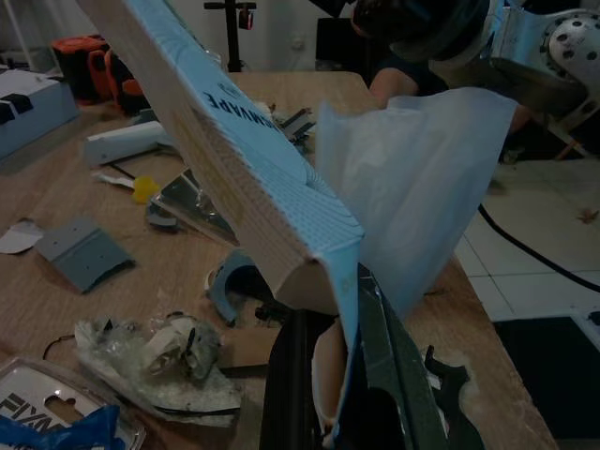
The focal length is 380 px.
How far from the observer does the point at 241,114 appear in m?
0.089

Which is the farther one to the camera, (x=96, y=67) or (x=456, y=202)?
(x=96, y=67)

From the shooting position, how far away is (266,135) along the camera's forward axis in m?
0.091

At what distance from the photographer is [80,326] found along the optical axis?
0.814ft

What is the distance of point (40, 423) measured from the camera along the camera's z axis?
22.2 cm

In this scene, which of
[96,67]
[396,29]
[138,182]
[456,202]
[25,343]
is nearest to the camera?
[456,202]

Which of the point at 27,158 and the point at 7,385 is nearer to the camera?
the point at 7,385

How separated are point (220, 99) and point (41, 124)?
557 mm

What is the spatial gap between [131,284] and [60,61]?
46.6 cm

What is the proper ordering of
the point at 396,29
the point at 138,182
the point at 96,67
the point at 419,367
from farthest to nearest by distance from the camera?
1. the point at 96,67
2. the point at 138,182
3. the point at 396,29
4. the point at 419,367

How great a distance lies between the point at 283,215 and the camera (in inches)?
2.69

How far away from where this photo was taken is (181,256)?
0.340m

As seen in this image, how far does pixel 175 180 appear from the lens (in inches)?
15.36

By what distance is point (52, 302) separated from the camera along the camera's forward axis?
0.299 m

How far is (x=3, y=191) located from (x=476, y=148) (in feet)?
1.592

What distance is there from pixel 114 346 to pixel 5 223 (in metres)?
0.230

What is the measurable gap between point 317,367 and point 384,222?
63 millimetres

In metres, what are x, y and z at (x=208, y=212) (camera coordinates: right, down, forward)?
(-0.091, -0.010, 0.368)

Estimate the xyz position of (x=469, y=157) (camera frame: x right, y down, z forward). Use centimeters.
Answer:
(5.0, -1.9, 11.2)

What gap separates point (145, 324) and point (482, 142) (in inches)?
10.38

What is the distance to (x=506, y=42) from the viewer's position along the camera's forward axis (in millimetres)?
229

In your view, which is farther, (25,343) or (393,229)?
(25,343)

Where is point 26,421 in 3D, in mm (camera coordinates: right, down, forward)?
(-162, 118, 222)
